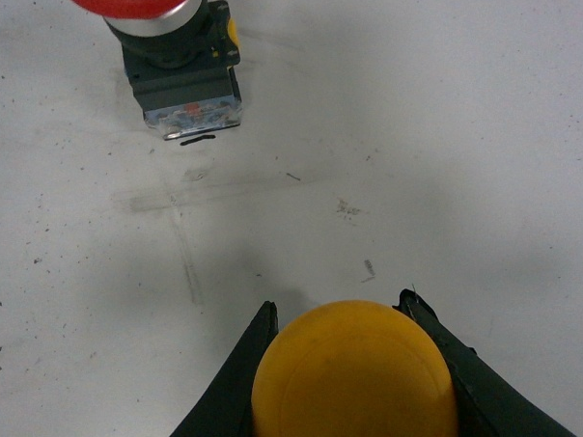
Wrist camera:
* **true distance the spot at (97, 144) to the spot at (581, 188):** 20.1 cm
* **extra depth of the spot at (198, 14) over the yellow button located at (354, 375):** 3.7 cm
* **3D dist the yellow button located at (354, 375) to the spot at (59, 292):** 12.5 cm
* **depth reading for the spot at (303, 292):** 14.6 cm
* **measured depth of the spot at (97, 144):** 15.6 cm
* **line length the spot at (579, 386) to the spot at (303, 292):** 10.9 cm
